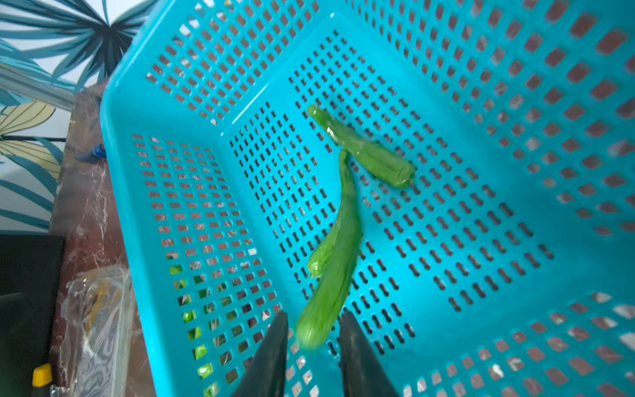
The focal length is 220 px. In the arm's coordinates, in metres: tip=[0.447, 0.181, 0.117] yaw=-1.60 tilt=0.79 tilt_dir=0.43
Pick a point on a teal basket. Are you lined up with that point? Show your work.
Teal basket: at (490, 301)
Where the gripper would land, going straight down: (363, 288)
Offset right in the picture ≈ 0.085 m
Offset up in the picture ≈ -0.003 m
Picture right, in the arm's axes = (cos(yaw), sin(yaw)) = (cos(-1.60), sin(-1.60)) = (-0.029, -1.000)
Picture up, in the arm's axes = (-sin(yaw), cos(yaw)) = (1.000, -0.029)
Move = offset right * picture right + offset up * picture up = 0.085 * (-0.029, -1.000) + (-0.003) * (1.000, -0.029) = (-0.005, -0.085) m
Target = tip + move = (0.447, 0.181) + (-0.005, -0.085) = (0.442, 0.096) m
Distance to move = sqrt((-0.005)^2 + (-0.085)^2) = 0.085 m
Lined up (within 0.02 m)? 0.085 >= 0.02, so no
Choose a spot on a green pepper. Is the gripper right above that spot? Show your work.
Green pepper: at (384, 164)
Where the gripper would land, going straight down: (363, 288)
Offset right in the picture ≈ 0.025 m
Offset up in the picture ≈ 0.090 m
Picture right, in the arm's axes = (cos(yaw), sin(yaw)) = (cos(-1.60), sin(-1.60)) = (-0.029, -1.000)
Picture up, in the arm's axes = (-sin(yaw), cos(yaw)) = (1.000, -0.029)
Move = offset right * picture right + offset up * picture up = 0.025 * (-0.029, -1.000) + 0.090 * (1.000, -0.029) = (0.089, -0.028) m
Target = tip + move = (0.447, 0.181) + (0.089, -0.028) = (0.536, 0.153) m
Distance to move = sqrt(0.089^2 + (-0.028)^2) = 0.093 m
Lined up (within 0.02 m)? 0.093 >= 0.02, so no
